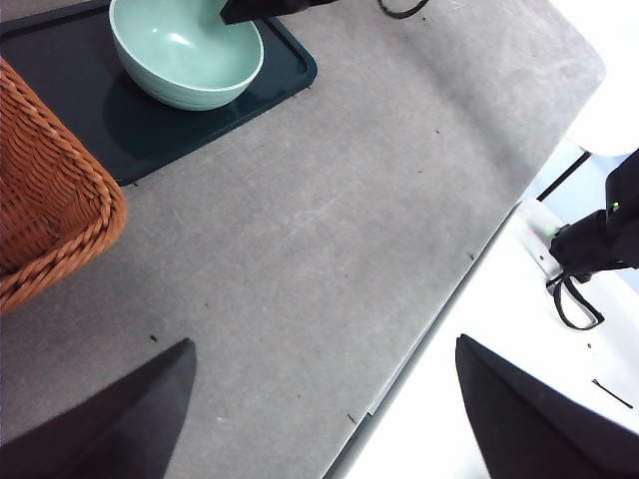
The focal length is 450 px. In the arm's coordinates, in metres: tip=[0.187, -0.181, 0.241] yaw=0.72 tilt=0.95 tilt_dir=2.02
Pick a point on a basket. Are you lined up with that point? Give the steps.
Basket: pixel (63, 207)
Spot straight below the gripper: (210, 446)
Gap right in the image ≈ -0.119 m
Gap up in the image ≈ 0.133 m
Image right, in the arm's axes = (cos(yaw), sin(yaw)) = (cos(0.72), sin(0.72)) = (0.752, 0.659)
Image up, in the arm's axes = (-sin(yaw), cos(yaw)) = (-0.659, 0.752)
Move = gap right * image right + gap up * image up = -0.119 * (0.752, 0.659) + 0.133 * (-0.659, 0.752) = (-0.177, 0.022) m
Goal = tip + move = (0.187, -0.181) + (-0.177, 0.022) = (0.010, -0.159) m
Length of the move = sqrt((-0.177)^2 + 0.022^2) = 0.178 m
Lined up (within 0.02 m)? 0.178 >= 0.02, so no
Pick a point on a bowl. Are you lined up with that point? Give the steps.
Bowl: pixel (194, 62)
Spot straight below the gripper: (210, 446)
Gap right in the image ≈ -0.061 m
Gap up in the image ≈ 0.322 m
Image right, in the arm's axes = (cos(yaw), sin(yaw)) = (cos(0.72), sin(0.72)) = (0.752, 0.659)
Image up, in the arm's axes = (-sin(yaw), cos(yaw)) = (-0.659, 0.752)
Move = gap right * image right + gap up * image up = -0.061 * (0.752, 0.659) + 0.322 * (-0.659, 0.752) = (-0.258, 0.202) m
Goal = tip + move = (0.187, -0.181) + (-0.258, 0.202) = (-0.071, 0.021) m
Length of the move = sqrt((-0.258)^2 + 0.202^2) = 0.328 m
Lined up (within 0.02 m)? 0.328 >= 0.02, so no
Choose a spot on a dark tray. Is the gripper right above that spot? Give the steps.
Dark tray: pixel (61, 49)
Spot straight below the gripper: (210, 446)
Gap right in the image ≈ -0.163 m
Gap up in the image ≈ 0.288 m
Image right, in the arm's axes = (cos(yaw), sin(yaw)) = (cos(0.72), sin(0.72)) = (0.752, 0.659)
Image up, in the arm's axes = (-sin(yaw), cos(yaw)) = (-0.659, 0.752)
Move = gap right * image right + gap up * image up = -0.163 * (0.752, 0.659) + 0.288 * (-0.659, 0.752) = (-0.312, 0.109) m
Goal = tip + move = (0.187, -0.181) + (-0.312, 0.109) = (-0.125, -0.072) m
Length of the move = sqrt((-0.312)^2 + 0.109^2) = 0.330 m
Lined up (within 0.02 m)? 0.330 >= 0.02, so no
